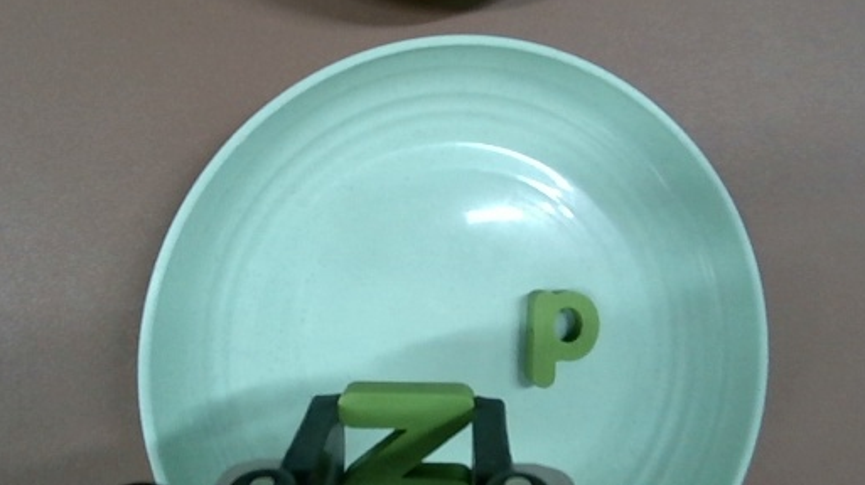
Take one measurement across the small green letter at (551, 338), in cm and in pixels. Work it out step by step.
Physical span ≈ 2.4 cm
Edge pixels: (526, 337), (595, 341)
Apparent span = √((595 - 526)² + (341 - 337)²) = 69 px
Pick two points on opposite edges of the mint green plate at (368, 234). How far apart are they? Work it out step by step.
Physical span ≈ 19.2 cm
Edge pixels: (158, 260), (759, 290)
Apparent span = √((759 - 158)² + (290 - 260)²) = 602 px
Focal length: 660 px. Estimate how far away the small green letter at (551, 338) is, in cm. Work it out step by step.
Depth = focal length · physical span / apparent span = 660 · 2.4 / 69 = 23.0 cm
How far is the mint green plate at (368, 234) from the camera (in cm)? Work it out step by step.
Depth = focal length · physical span / apparent span = 660 · 19.2 / 602 = 21.0 cm
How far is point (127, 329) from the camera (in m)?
0.205
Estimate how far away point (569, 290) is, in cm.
22.8
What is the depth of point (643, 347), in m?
0.232
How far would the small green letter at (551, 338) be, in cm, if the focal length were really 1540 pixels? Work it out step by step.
Depth = focal length · physical span / apparent span = 1540 · 2.4 / 69 = 53.6 cm
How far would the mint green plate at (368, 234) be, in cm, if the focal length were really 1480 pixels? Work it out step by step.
Depth = focal length · physical span / apparent span = 1480 · 19.2 / 602 = 47.2 cm
